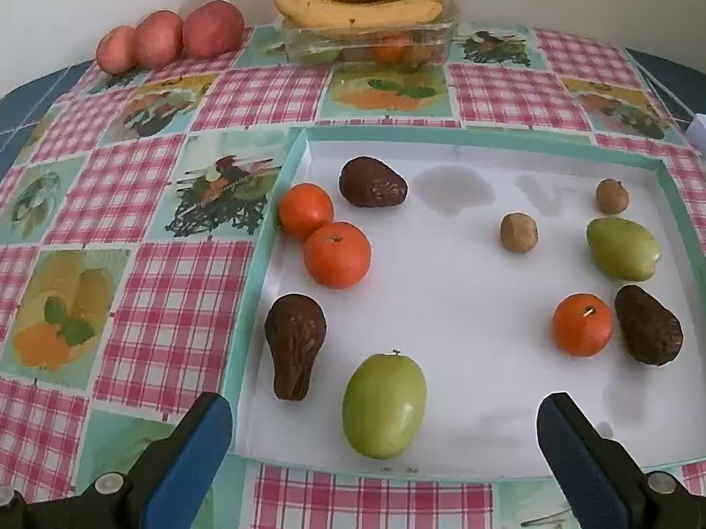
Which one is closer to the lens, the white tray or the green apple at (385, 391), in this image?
The green apple
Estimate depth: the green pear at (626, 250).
9 in
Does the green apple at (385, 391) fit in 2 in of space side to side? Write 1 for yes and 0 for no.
1
